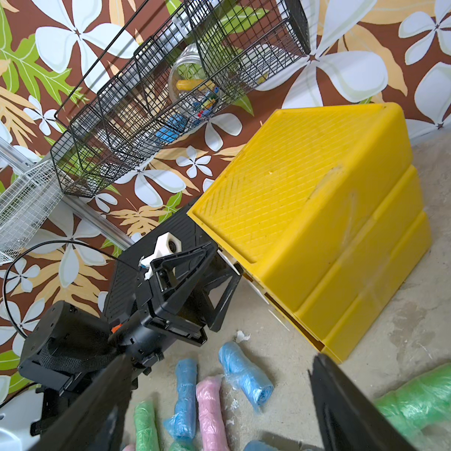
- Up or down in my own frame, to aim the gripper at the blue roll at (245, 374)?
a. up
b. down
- b.
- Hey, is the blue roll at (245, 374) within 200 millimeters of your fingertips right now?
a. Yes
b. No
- b.
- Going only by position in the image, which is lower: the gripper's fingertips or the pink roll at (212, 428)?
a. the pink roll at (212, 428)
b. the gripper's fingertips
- a.
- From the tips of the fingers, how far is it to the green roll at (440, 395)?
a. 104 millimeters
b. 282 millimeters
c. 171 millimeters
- b.
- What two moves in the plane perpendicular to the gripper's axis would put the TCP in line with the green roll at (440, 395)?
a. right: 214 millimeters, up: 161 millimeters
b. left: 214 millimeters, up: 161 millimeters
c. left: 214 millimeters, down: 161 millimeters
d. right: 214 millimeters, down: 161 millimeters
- d.
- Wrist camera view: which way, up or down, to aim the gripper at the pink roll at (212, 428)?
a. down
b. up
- a.
